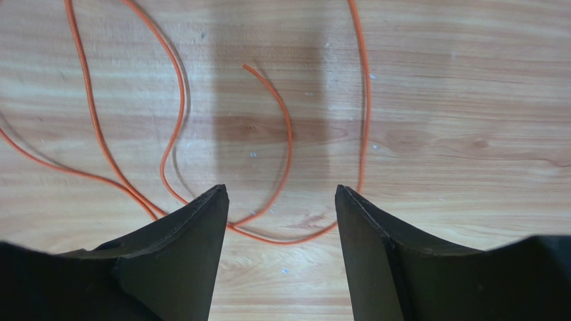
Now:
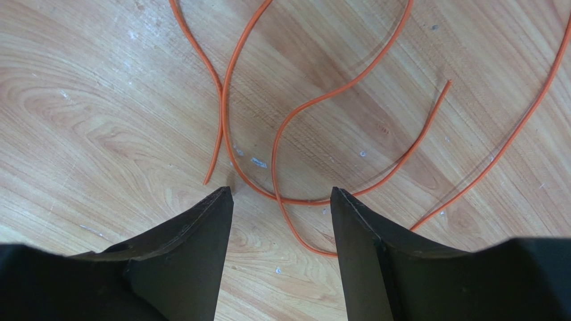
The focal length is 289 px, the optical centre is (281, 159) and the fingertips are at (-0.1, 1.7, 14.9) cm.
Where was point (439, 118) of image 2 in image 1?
[282, 86]
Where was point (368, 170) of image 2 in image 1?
[270, 161]
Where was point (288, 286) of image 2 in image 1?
[306, 276]
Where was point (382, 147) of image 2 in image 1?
[262, 139]
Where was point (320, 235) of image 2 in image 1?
[287, 228]
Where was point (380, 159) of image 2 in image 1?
[271, 148]
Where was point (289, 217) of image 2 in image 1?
[249, 233]
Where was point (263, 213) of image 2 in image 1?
[230, 240]
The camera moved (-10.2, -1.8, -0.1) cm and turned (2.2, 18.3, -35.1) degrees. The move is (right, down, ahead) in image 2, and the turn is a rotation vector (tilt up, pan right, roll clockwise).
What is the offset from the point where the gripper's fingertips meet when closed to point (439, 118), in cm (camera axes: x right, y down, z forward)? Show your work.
In image 1: (282, 86)
Lens distortion: small
Without the rotation = (282, 86) rotated by (-2.2, -18.3, 35.1) degrees = (233, 82)
Parallax in x = 233 - 439 = -206 px
Pixels from centre = 233 - 281 = -48 px
Depth = (focal length * move right - pixels from centre * move ahead) / parallax = (289 * (-10.2) - (-48) * (-0.1)) / (-206) = (-2947.8 - 4.8) / (-206) = -2952.6 / (-206) = 14.3 cm
Right of the camera = (x - centre x) * depth / focal length = (439 - 281) * 14.3 / 289 = 7.8 cm
Down from the camera = (y - centre y) * depth / focal length = (118 - 159) * 14.3 / 289 = -2.0 cm
Offset = (right, down, depth) - fingertips = (7.8, -2.0, 14.3) - (-0.1, 1.7, 14.9) = (7.9, -3.7, -0.6) cm
Between the fingers? no
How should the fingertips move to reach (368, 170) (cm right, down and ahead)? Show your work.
In image 1: (270, 161)
Lens distortion: small
Without the rotation = (270, 161) rotated by (-2.2, -18.3, 35.1) degrees = (177, 136)
Parallax in x = 177 - 368 = -191 px
Pixels from centre = 177 - 281 = -104 px
Depth = (focal length * move right - pixels from centre * move ahead) / parallax = (289 * (-10.2) - (-104) * (-0.1)) / (-191) = (-2947.8 - 10.4) / (-191) = -2958.2 / (-191) = 15.5 cm
Right of the camera = (x - centre x) * depth / focal length = (368 - 281) * 15.5 / 289 = 4.7 cm
Down from the camera = (y - centre y) * depth / focal length = (170 - 159) * 15.5 / 289 = 0.6 cm
Offset = (right, down, depth) - fingertips = (4.7, 0.6, 15.5) - (-0.1, 1.7, 14.9) = (4.8, -1.1, 0.6) cm
Between the fingers? maybe
